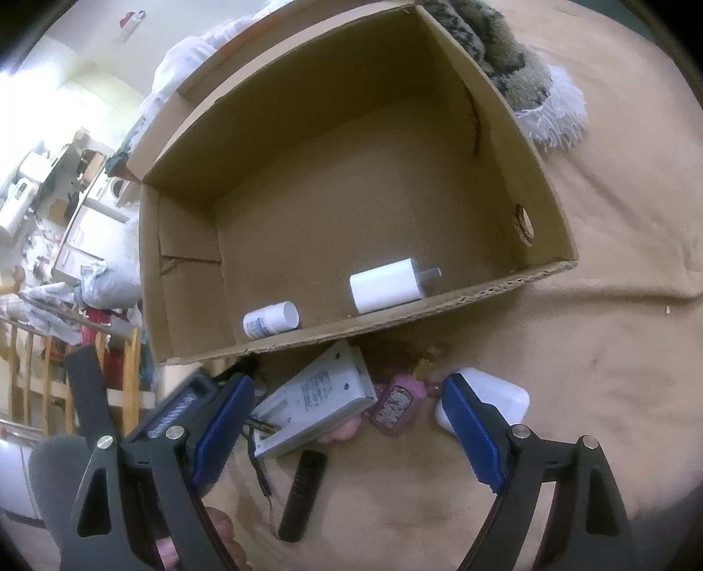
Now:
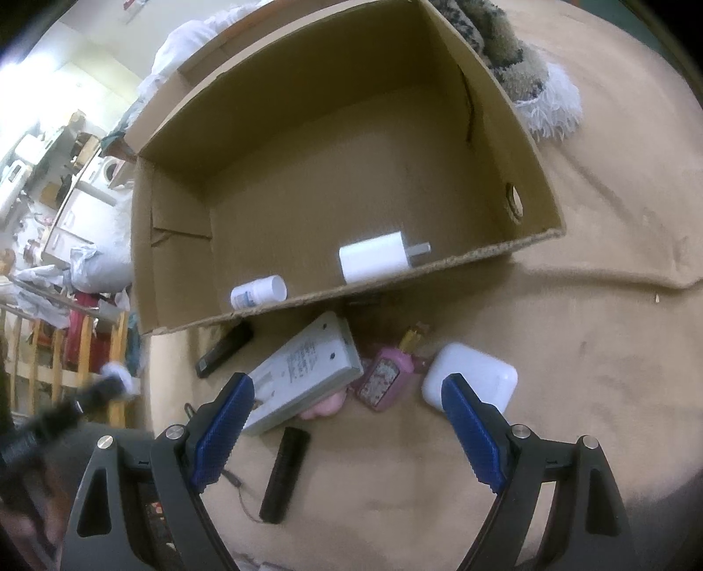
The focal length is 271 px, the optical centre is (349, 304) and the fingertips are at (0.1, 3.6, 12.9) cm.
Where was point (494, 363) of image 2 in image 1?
[506, 387]
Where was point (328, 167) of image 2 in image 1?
[333, 187]
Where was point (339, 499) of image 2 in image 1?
[356, 517]
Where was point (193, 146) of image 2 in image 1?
[198, 171]
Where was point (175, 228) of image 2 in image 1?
[183, 255]
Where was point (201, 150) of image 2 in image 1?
[206, 174]
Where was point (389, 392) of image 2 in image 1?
[403, 417]
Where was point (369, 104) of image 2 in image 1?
[371, 118]
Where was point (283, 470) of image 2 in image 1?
[301, 490]
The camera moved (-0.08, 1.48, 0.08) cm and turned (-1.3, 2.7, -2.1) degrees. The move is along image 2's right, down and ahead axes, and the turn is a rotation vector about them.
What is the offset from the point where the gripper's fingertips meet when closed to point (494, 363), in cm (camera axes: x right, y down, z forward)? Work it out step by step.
Same point in image 1: (506, 387)
Lens distortion: too large to triangulate
Estimated depth ~ 14.1 cm
Right of the camera ~ 8.6 cm
Down from the camera ~ 3.5 cm
Offset = (right, down, depth) - fingertips = (8.6, 3.5, 14.1) - (0.1, 3.6, 12.9) = (8.5, -0.1, 1.2) cm
Is that point where the fingertips would close? no
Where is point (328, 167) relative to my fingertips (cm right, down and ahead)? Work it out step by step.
Same point in image 1: (333, 187)
Lens distortion: too large to triangulate
Estimated depth ~ 21.8 cm
Right of the camera ~ -1.9 cm
Down from the camera ~ -12.2 cm
Offset = (right, down, depth) - fingertips = (-1.9, -12.2, 21.8) - (0.1, 3.6, 12.9) = (-2.0, -15.8, 8.9) cm
Is that point where the fingertips would close? no
